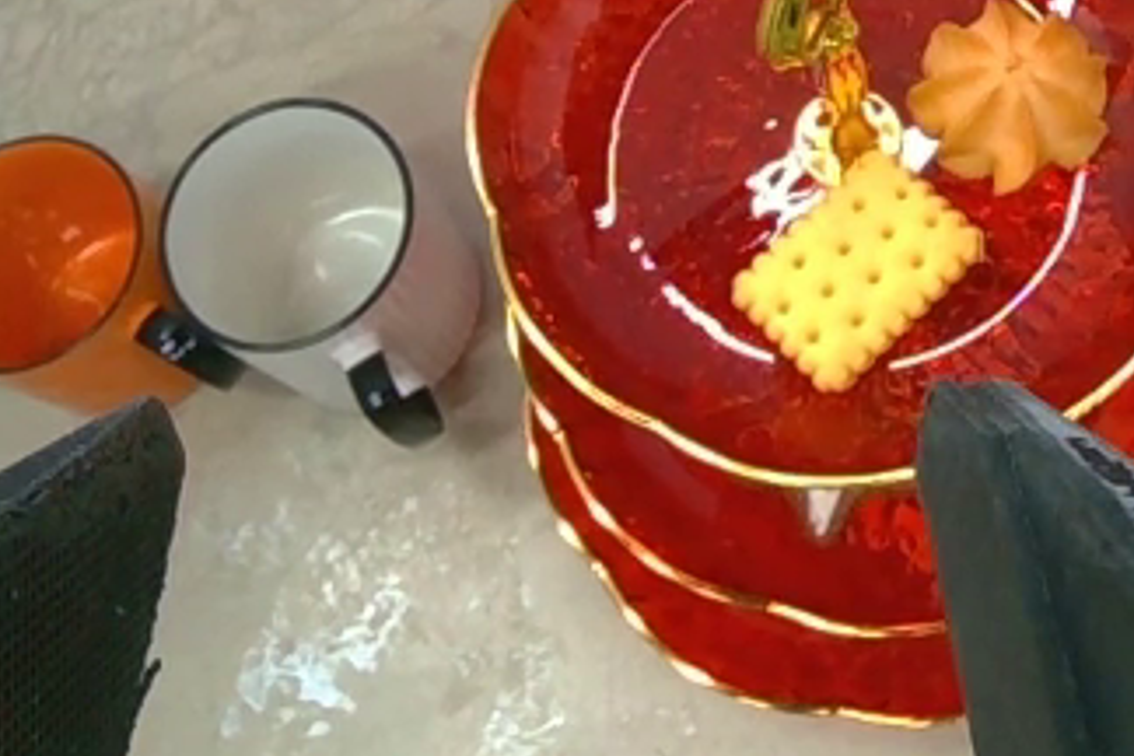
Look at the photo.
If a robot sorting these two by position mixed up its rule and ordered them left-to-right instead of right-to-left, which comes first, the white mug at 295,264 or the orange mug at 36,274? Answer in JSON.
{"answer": "the orange mug"}
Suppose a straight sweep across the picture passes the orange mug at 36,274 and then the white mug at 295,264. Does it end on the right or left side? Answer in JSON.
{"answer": "right"}
